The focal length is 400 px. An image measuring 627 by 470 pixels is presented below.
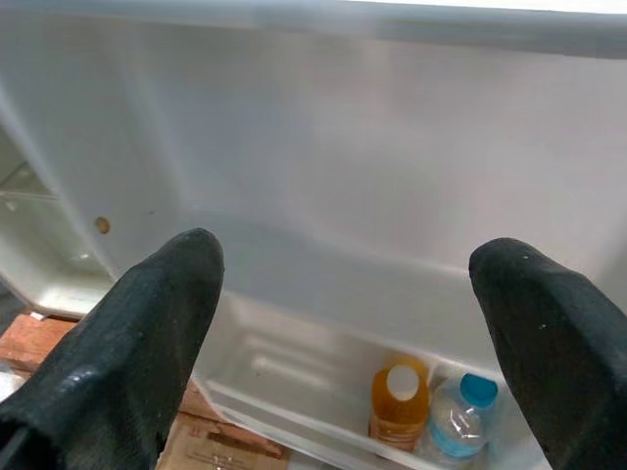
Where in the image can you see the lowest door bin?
(284, 391)

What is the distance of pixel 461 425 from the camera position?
0.378 metres

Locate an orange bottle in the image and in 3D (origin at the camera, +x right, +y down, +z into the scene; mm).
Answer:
[399,403], at (87, 175, 401)

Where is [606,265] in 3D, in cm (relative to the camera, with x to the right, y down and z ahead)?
(16.2, 1.9, 21.7)

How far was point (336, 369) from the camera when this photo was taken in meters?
0.491

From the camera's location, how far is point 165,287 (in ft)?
0.226

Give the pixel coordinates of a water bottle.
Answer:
[458, 418]

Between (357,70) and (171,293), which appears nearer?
(171,293)

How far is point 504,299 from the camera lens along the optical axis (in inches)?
3.39

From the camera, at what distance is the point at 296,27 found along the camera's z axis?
0.398ft

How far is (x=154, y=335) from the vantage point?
64 mm

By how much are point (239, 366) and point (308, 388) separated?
101mm

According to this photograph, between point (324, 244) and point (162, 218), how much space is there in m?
0.142

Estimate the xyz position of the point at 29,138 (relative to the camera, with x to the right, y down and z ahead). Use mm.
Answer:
(-160, -52, 223)

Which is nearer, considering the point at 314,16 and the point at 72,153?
the point at 314,16

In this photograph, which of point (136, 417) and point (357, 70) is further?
point (357, 70)

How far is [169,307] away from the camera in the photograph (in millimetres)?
69

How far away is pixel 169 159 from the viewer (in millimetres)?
309

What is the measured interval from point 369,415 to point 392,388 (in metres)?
0.088
